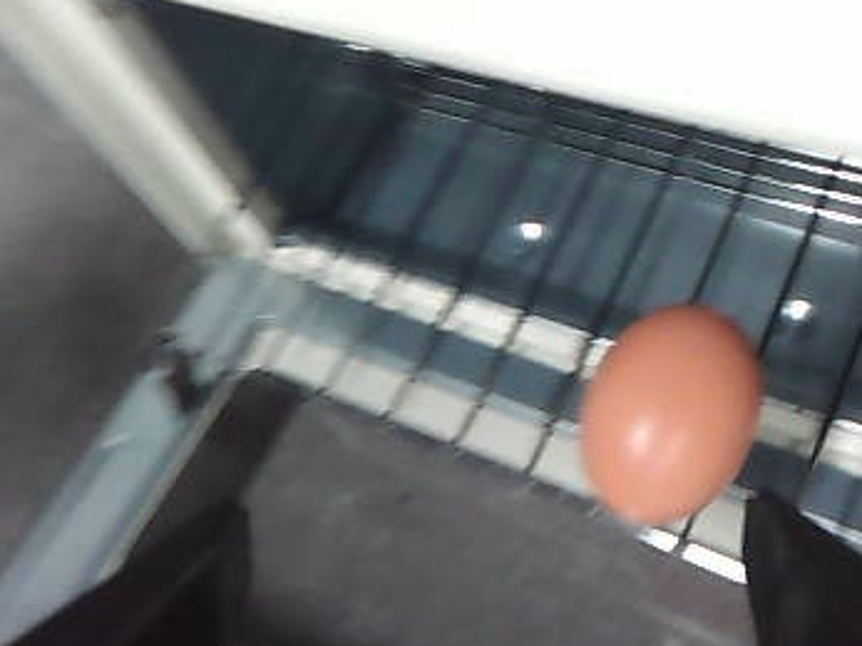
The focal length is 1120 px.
Would the egg go between two walls 6 cm apart? Answer in JSON. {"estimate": true}
depth of the egg
I need it in cm. Answer in JSON. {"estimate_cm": 28.2}
